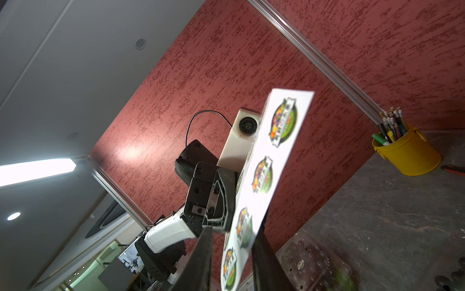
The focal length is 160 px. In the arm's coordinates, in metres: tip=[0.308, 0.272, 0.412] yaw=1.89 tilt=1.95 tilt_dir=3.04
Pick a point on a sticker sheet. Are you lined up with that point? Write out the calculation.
Sticker sheet: pixel (268, 172)
Where the gripper would land, going straight down: (237, 243)
Gap right in the image ≈ 0.039 m
Gap up in the image ≈ -0.023 m, after correcting for the viewing angle (in raw pixels, the point is above the landing spot)
Image right, in the arm's axes = (cos(yaw), sin(yaw)) = (cos(1.89), sin(1.89)) = (-0.314, 0.949)
Image up, in the arm's axes = (-sin(yaw), cos(yaw)) = (-0.949, -0.314)
Move = gap right · image right + gap up · image up = 0.039 · (-0.314, 0.949) + (-0.023) · (-0.949, -0.314) = (0.010, 0.044) m
New position = tip + move = (0.308, 0.272) + (0.010, 0.044) = (0.318, 0.316) m
Distance to move = √(0.010² + 0.044²) = 0.045 m
Lined up (within 0.02 m)? 0.045 ≥ 0.02, so no
